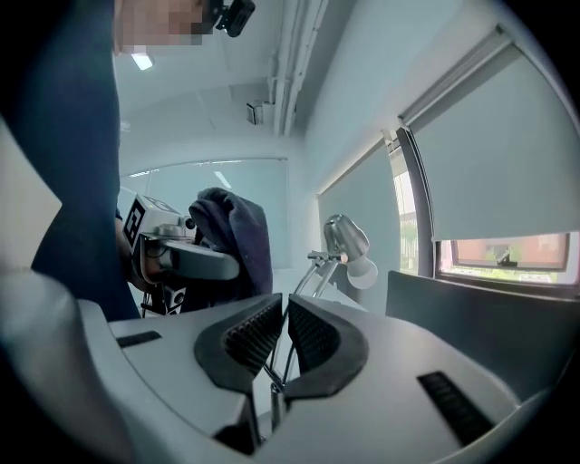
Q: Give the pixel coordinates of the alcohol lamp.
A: no alcohol lamp visible
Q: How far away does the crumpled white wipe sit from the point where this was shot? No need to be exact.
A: no crumpled white wipe in view
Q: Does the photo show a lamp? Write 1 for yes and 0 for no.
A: 1
